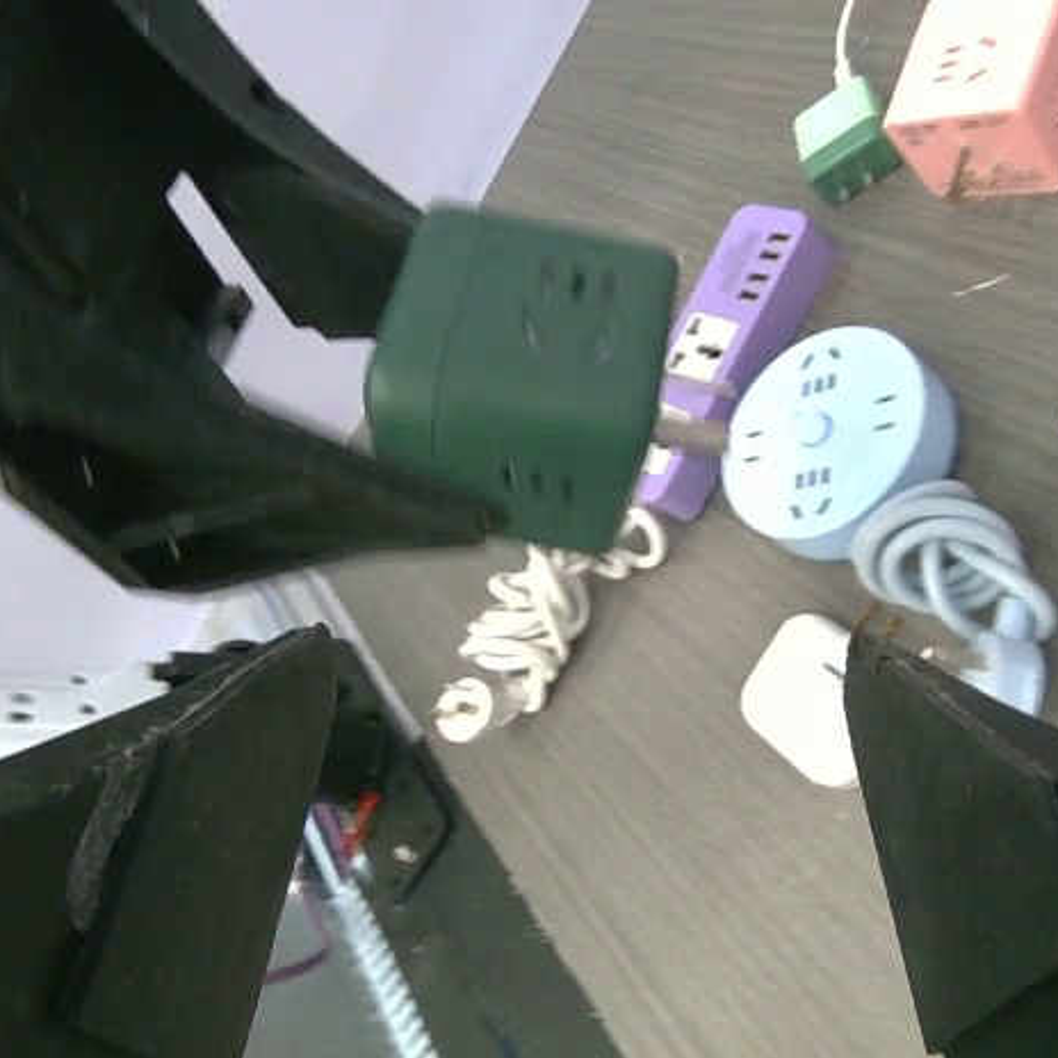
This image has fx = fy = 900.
the pink cube at <997, 90>–the dark green adapter at <516, 365> distance (cm): 27.2
object width the dark green adapter at <516, 365> (cm): 5.5
depth at the pink cube at <997, 90> (cm): 33.5
the purple power strip at <769, 263> vs the dark green adapter at <516, 365> nearer: dark green adapter
